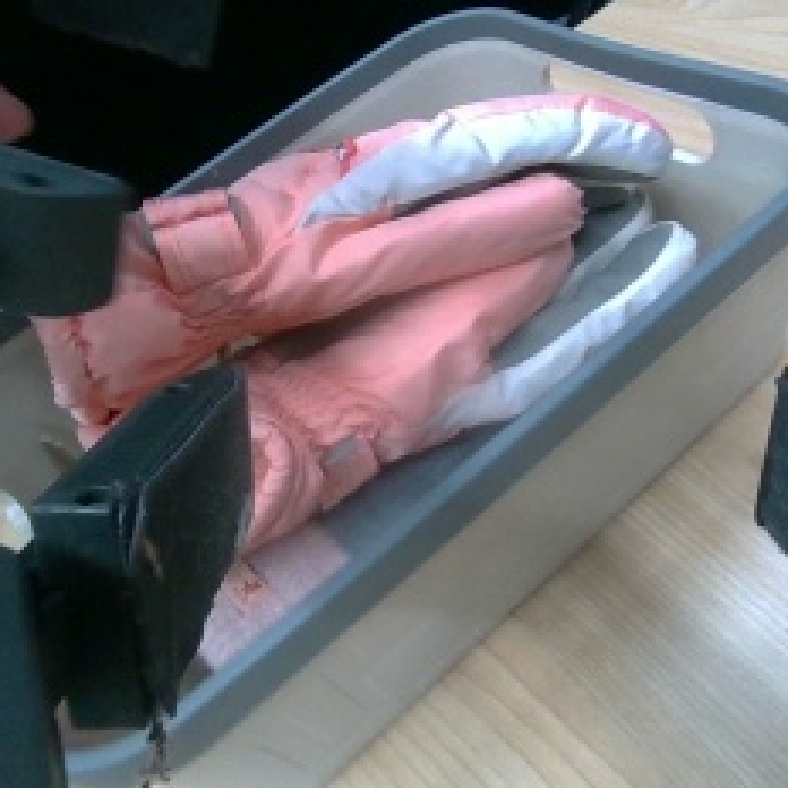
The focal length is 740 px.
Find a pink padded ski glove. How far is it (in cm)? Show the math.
Location: (253, 259)
Edges: (46, 346), (635, 111)
Size in the image = sqrt((635 - 46)**2 + (346 - 111)**2) = 634 px
True size ~ 17.8 cm
Depth = focal length * true size / size in the image = 740 * 17.8 / 634 = 20.8 cm
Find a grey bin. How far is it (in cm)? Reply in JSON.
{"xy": [456, 531], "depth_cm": 17.0}
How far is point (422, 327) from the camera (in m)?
0.218
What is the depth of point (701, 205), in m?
0.270
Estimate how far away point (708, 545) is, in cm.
22.9
